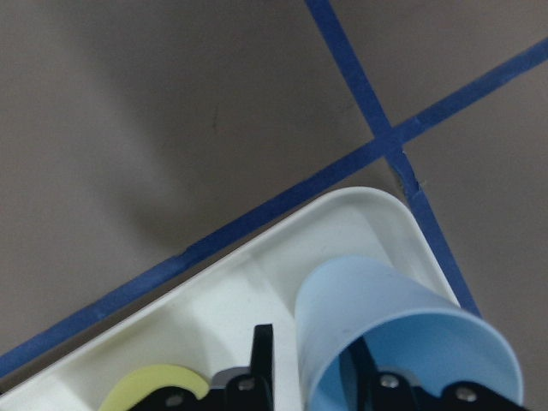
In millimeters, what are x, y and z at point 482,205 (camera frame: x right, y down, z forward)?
(111, -1, 213)

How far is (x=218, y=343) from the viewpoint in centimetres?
20.9

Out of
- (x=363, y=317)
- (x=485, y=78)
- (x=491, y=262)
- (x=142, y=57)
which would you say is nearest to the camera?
(x=363, y=317)

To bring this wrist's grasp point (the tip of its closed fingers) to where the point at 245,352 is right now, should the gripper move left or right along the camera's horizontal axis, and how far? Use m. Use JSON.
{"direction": "left", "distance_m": 0.029}

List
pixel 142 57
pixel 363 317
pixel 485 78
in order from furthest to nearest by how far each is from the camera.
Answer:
1. pixel 485 78
2. pixel 142 57
3. pixel 363 317

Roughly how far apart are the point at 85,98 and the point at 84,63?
15mm

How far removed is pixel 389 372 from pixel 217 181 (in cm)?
11.5

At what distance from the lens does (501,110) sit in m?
0.203

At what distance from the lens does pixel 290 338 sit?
0.699 ft

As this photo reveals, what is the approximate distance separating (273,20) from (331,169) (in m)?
0.075

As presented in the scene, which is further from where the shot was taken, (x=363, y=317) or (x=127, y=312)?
(x=127, y=312)

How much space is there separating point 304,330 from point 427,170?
0.105 m

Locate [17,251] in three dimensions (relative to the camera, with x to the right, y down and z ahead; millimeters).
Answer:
(-123, 21, 189)

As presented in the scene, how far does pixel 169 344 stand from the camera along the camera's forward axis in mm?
205

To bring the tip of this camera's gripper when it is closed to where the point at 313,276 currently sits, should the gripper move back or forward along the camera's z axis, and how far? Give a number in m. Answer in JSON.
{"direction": "forward", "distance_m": 0.040}

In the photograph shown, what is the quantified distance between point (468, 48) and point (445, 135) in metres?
0.043

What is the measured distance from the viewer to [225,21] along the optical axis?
0.179 m

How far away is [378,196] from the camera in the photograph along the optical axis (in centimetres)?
19.7

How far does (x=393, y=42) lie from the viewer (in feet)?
0.622

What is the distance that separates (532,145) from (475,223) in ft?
0.164

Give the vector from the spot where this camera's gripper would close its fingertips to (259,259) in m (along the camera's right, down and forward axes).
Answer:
(-0.021, -0.031, 0.041)

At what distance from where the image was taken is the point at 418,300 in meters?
0.140

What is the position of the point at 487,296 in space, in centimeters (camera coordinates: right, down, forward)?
(12.0, 5.1, 22.6)

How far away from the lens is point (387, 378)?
0.374 feet

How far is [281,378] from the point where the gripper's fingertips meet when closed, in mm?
69

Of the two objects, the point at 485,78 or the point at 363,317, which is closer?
the point at 363,317

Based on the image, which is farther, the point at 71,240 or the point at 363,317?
the point at 71,240
